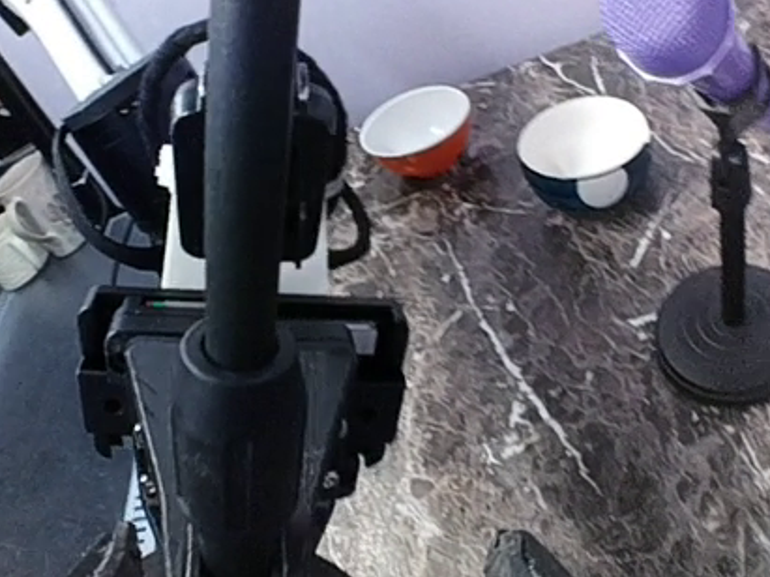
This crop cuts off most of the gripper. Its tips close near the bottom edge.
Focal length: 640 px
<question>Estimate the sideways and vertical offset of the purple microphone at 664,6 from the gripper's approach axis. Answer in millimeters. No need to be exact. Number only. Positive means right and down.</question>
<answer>114, -79</answer>
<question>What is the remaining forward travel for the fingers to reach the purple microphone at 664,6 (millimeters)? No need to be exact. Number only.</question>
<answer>133</answer>
